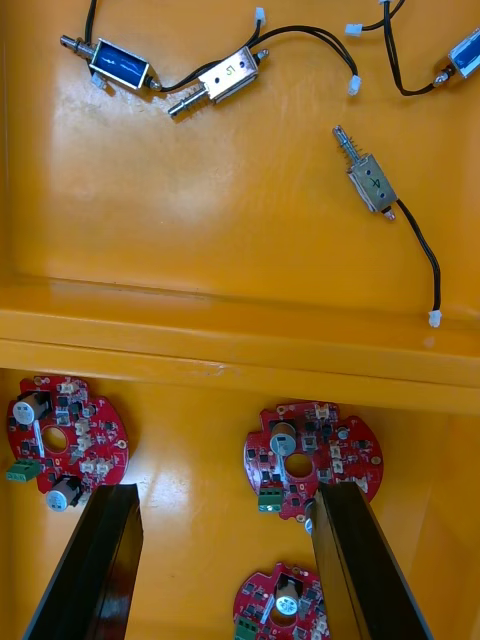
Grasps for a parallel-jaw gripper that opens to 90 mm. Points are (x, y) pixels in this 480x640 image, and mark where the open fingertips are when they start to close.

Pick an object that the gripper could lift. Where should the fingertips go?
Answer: [[331, 188], [386, 148]]

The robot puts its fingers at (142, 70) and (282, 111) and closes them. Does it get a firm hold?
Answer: No

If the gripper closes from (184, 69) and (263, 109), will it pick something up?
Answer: Yes

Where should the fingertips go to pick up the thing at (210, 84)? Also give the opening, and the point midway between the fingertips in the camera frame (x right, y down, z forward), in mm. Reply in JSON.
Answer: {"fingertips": [[194, 61], [230, 121]], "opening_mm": 37, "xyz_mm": [-10, -122, 219]}

